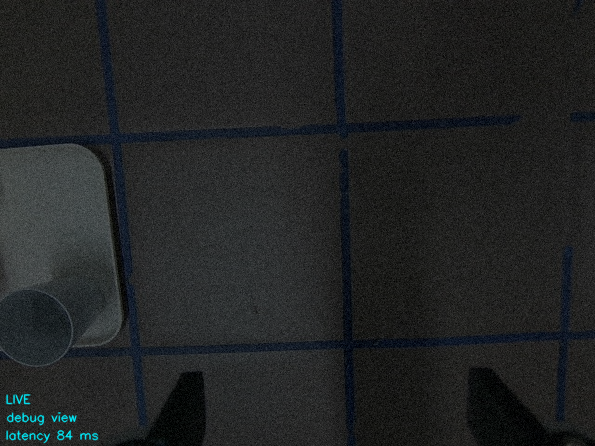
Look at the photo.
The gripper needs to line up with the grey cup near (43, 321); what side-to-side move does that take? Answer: left 286 mm
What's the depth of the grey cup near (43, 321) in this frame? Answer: approximately 455 mm
